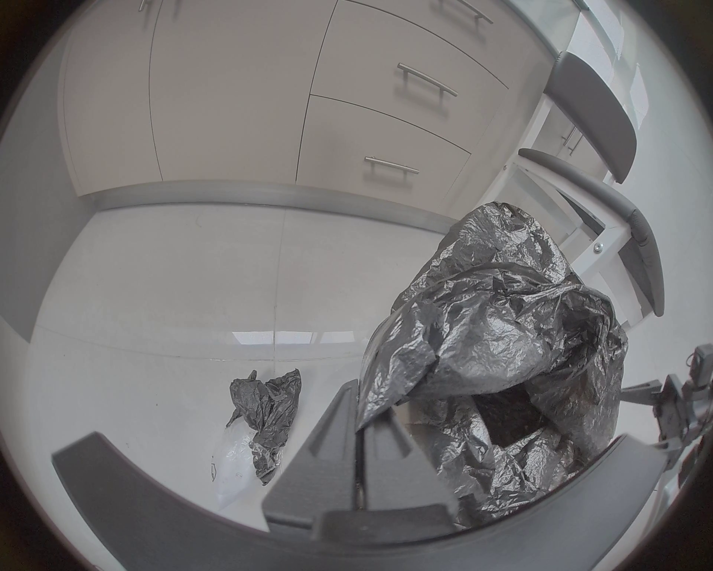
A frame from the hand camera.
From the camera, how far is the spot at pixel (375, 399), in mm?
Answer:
About 53 millimetres from the camera.
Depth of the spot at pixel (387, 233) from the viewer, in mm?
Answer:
Roughly 637 millimetres.
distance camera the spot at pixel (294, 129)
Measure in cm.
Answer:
Roughly 34.1 centimetres.
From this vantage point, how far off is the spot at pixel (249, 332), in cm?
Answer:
32.1 centimetres.
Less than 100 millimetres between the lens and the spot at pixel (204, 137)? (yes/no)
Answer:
no
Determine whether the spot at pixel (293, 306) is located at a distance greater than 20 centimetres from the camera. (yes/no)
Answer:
yes
